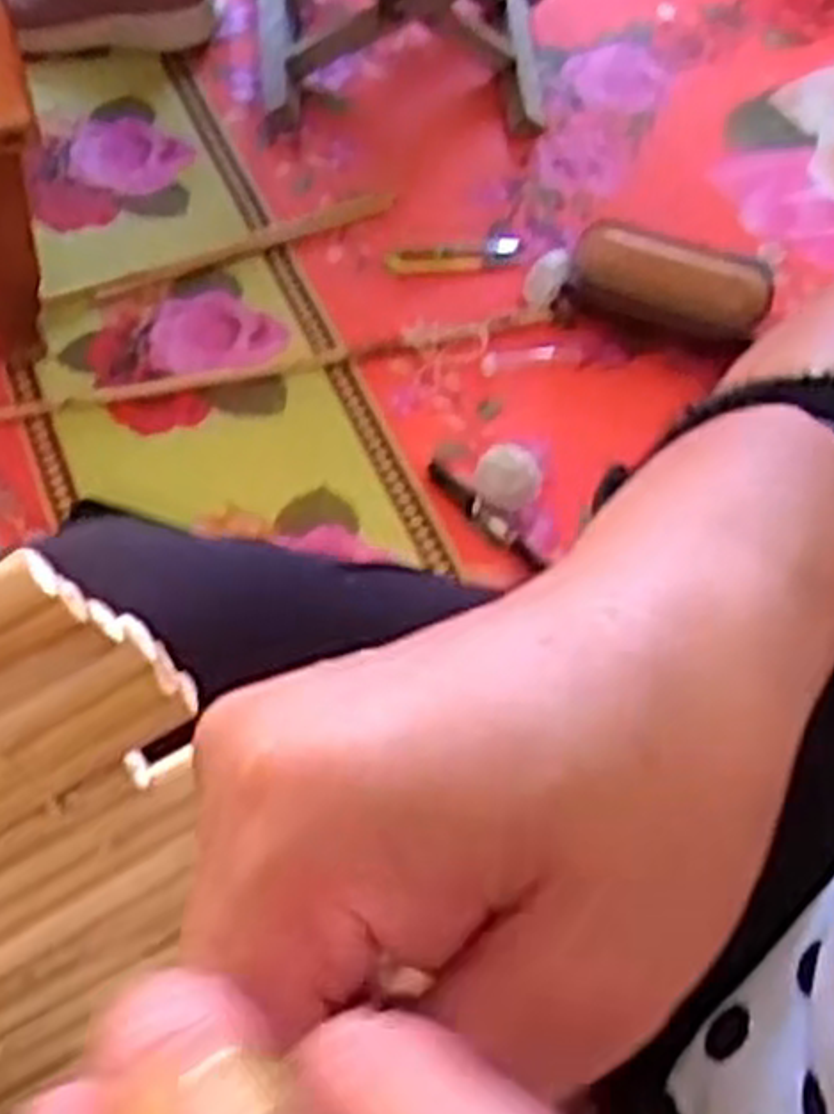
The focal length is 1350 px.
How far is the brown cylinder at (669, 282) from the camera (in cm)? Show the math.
Edges: (568, 257), (770, 313)
True size across the view ≈ 16.5 cm
Apparent size = sqrt((770 - 568)^2 + (313 - 257)^2) = 210 px
Distance from the camera = focal length * true size / apparent size = 1350 * 16.5 / 210 = 106.1 cm
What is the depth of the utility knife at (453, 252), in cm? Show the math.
Edges: (386, 266), (523, 248)
True size across the view ≈ 11.5 cm
Apparent size = sqrt((523 - 386)^2 + (266 - 248)^2) = 138 px
Distance from the camera = focal length * true size / apparent size = 1350 * 11.5 / 138 = 112.5 cm
